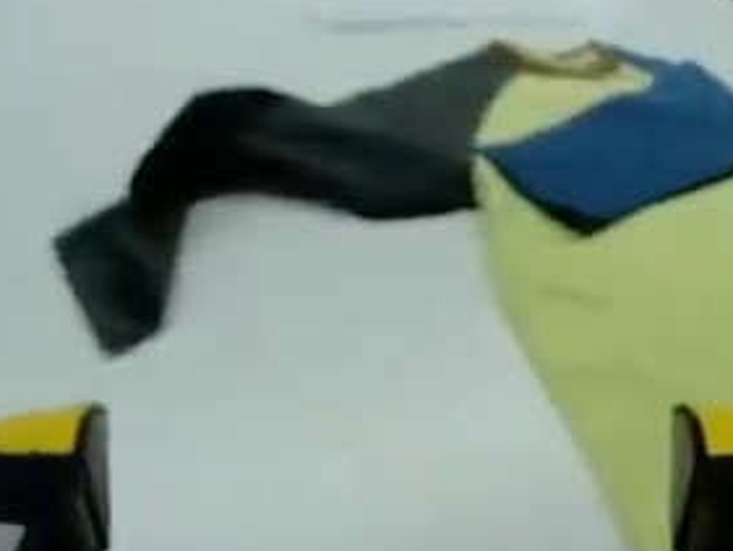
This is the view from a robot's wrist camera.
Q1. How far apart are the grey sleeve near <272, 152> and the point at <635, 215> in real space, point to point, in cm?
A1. 21.1 centimeters

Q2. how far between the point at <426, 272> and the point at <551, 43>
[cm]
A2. 33.3 centimeters

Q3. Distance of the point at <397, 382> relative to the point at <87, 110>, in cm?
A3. 29.5 centimeters

